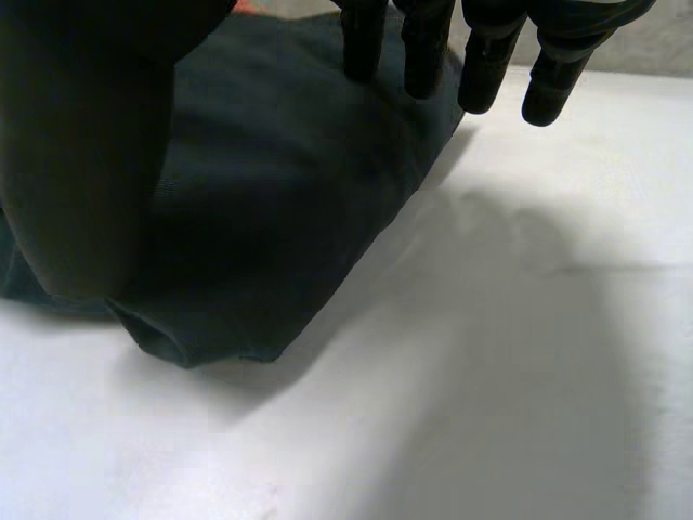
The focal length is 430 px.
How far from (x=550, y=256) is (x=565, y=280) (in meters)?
0.015

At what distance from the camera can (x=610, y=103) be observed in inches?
13.80

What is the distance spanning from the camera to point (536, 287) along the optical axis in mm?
139

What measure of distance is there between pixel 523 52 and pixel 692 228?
1.668 ft

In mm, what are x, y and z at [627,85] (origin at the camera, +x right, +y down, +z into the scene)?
(288, -174, 427)

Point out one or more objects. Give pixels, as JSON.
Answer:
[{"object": "cloth", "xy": [271, 195]}]

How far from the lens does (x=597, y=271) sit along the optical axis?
146mm

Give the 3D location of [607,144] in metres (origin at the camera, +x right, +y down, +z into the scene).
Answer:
(0.162, -0.068, 0.258)

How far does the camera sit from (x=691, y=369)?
4.28 inches

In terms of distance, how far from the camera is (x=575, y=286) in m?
0.139

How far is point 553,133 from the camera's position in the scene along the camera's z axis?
27.7cm

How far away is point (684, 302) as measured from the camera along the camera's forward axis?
0.428ft

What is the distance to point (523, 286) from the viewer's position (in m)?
0.139
